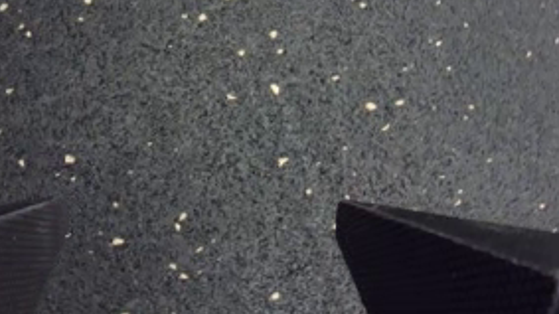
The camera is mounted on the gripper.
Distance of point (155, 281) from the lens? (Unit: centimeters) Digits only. 23.8
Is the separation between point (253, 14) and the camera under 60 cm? yes
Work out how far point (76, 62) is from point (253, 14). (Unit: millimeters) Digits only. 109
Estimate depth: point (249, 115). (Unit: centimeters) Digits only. 25.2
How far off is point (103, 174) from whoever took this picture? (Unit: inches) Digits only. 9.3
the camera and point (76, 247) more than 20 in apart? no
